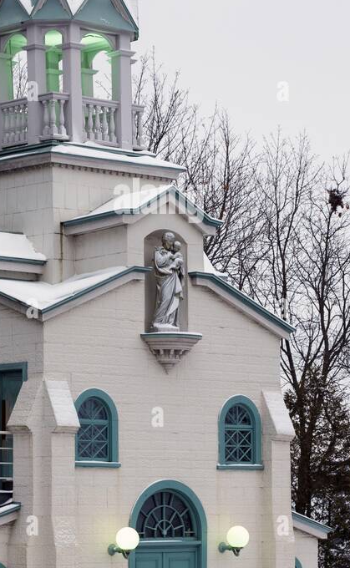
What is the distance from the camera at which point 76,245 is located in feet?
99.8

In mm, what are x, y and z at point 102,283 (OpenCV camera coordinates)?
(-1238, -7, 28499)

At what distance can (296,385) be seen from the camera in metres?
43.1

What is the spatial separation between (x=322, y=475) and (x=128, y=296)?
508 inches

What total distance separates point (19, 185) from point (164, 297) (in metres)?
3.87

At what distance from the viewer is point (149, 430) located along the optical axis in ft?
96.1

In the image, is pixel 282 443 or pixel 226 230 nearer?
pixel 282 443

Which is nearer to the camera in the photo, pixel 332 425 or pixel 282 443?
pixel 282 443

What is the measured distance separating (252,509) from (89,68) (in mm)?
9163

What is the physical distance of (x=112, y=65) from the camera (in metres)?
32.1

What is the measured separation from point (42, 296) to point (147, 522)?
14.3ft

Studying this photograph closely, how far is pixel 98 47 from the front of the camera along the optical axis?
32315 mm

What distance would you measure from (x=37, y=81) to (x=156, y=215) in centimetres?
369

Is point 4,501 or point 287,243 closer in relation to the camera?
point 4,501

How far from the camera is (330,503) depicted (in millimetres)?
40034

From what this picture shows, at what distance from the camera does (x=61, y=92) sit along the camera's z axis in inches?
1227

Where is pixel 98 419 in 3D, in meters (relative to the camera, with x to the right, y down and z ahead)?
(-1.30, 2.32, 28.65)

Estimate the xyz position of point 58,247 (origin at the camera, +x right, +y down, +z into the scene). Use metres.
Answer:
(-2.13, -0.66, 30.46)

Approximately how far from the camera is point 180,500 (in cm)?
2986

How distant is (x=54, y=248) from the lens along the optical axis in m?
30.4

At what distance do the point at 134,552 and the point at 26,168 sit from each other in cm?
735
